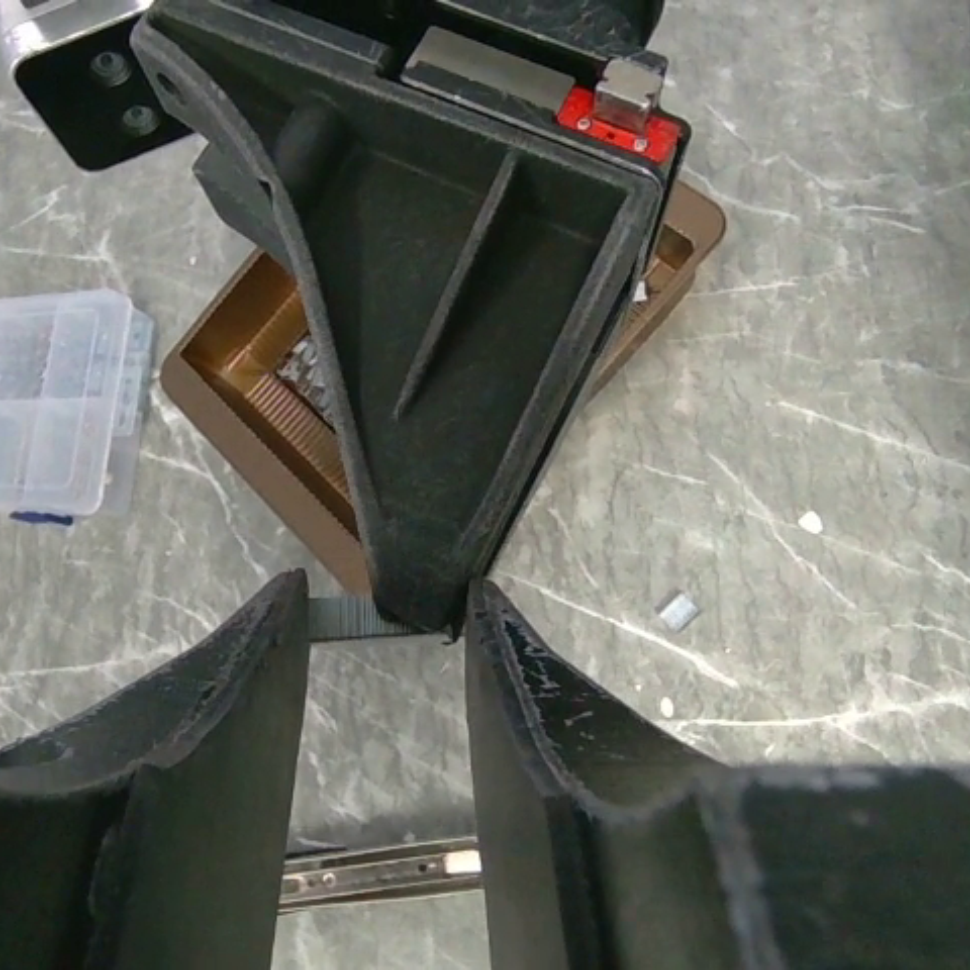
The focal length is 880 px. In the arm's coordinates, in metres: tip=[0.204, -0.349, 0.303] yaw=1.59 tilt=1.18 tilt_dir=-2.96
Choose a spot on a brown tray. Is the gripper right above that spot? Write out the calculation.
Brown tray: at (245, 405)
Where the gripper would land: (388, 592)
Offset right in the image ≈ -0.203 m
Offset up in the image ≈ 0.151 m
Image right, in the arm's axes = (cos(yaw), sin(yaw)) = (cos(1.59), sin(1.59)) = (-0.019, 1.000)
Image up, in the arm's axes = (-sin(yaw), cos(yaw)) = (-1.000, -0.019)
Move = offset right × image right + offset up × image up = -0.203 × (-0.019, 1.000) + 0.151 × (-1.000, -0.019) = (-0.147, -0.206) m
New position = tip + move = (0.204, -0.349) + (-0.147, -0.206) = (0.057, -0.555) m
Length of the move = √((-0.147)² + (-0.206)²) = 0.253 m
Lined up (within 0.02 m)? 0.253 ≥ 0.02, so no
